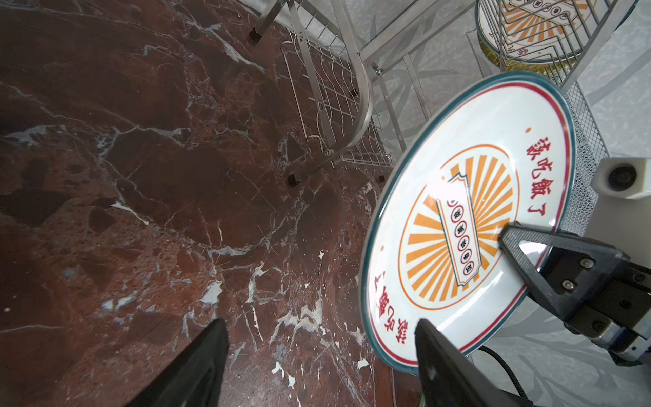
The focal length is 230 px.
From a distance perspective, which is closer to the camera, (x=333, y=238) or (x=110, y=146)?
(x=110, y=146)

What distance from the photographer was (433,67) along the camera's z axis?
609mm

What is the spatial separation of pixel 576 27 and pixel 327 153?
380mm

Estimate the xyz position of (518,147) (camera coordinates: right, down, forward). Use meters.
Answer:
(0.134, -0.036, 0.157)

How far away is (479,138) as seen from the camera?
0.14 meters

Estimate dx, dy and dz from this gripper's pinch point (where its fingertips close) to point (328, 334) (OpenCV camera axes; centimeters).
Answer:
(0.6, 11.1, 20.6)

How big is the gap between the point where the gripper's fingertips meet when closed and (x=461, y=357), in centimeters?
5.0

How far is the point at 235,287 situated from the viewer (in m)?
0.23

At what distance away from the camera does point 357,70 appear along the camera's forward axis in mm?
245

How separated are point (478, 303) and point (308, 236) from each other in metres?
0.20

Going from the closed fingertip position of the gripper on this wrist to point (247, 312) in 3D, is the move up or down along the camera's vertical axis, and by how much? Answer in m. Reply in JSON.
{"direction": "down", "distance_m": 0.053}

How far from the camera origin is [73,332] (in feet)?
0.47

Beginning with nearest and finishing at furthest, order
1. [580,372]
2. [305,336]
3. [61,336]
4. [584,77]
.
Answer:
1. [61,336]
2. [305,336]
3. [584,77]
4. [580,372]

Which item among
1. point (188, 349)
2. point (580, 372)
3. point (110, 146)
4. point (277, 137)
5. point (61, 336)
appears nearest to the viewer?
point (188, 349)

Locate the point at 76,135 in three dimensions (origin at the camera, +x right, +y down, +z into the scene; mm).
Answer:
(-187, -47, 172)

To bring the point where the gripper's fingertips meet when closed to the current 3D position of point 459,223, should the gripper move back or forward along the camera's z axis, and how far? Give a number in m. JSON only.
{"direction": "forward", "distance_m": 0.071}

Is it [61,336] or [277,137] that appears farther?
[277,137]

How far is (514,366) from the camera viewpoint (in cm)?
62.4

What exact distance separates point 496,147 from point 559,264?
0.428 ft

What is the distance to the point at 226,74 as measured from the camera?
11.78 inches

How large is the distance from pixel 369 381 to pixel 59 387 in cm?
32.8

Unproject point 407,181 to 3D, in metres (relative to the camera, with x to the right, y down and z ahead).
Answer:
(0.044, -0.010, 0.122)

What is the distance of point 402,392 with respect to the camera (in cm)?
38.1

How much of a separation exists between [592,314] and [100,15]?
47.8 cm

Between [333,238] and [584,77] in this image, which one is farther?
[584,77]

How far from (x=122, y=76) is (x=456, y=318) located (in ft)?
1.17

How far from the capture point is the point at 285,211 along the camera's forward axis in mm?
307
